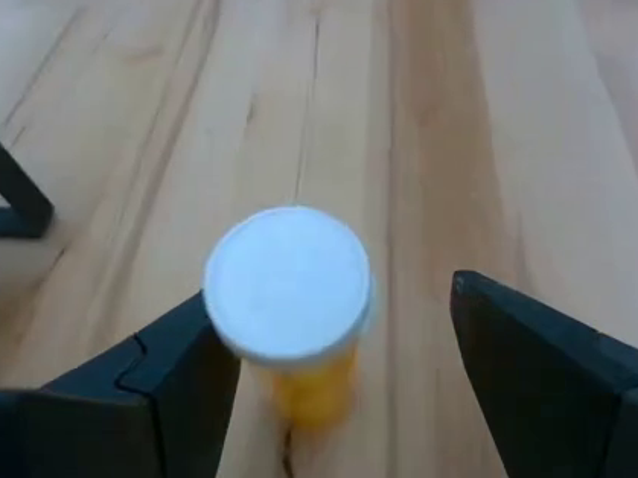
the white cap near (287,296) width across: 0.026 meters
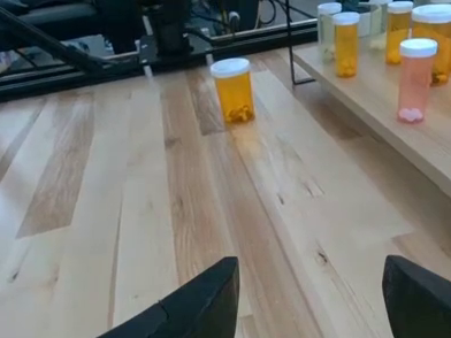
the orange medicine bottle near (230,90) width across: 0.040 meters
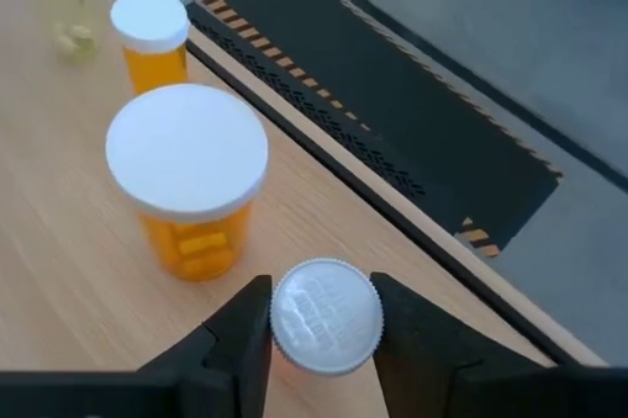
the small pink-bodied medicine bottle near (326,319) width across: 0.025 meters
